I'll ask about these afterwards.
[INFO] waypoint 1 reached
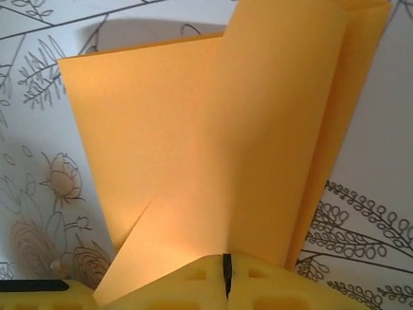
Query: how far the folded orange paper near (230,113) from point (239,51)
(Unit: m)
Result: roughly 0.013m
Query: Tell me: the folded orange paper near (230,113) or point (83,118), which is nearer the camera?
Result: the folded orange paper near (230,113)
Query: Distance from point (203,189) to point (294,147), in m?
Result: roughly 0.028m
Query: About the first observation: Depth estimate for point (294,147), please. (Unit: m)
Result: roughly 0.075m
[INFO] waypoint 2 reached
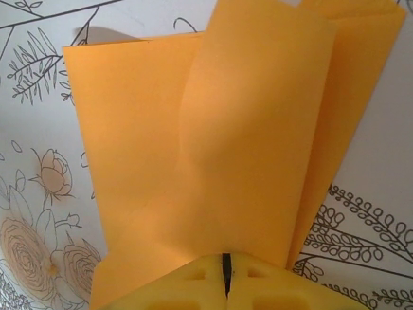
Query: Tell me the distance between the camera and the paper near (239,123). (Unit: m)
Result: roughly 0.076m
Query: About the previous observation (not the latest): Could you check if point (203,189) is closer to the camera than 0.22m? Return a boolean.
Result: true
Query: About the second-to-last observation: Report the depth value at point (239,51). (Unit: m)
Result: roughly 0.073m
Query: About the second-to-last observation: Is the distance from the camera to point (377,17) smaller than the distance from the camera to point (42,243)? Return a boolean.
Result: true
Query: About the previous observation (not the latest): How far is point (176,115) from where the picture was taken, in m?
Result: roughly 0.092m
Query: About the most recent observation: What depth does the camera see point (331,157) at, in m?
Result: roughly 0.072m
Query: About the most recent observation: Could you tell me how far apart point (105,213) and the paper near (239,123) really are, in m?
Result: roughly 0.062m
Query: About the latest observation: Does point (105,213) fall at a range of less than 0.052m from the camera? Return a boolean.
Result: false
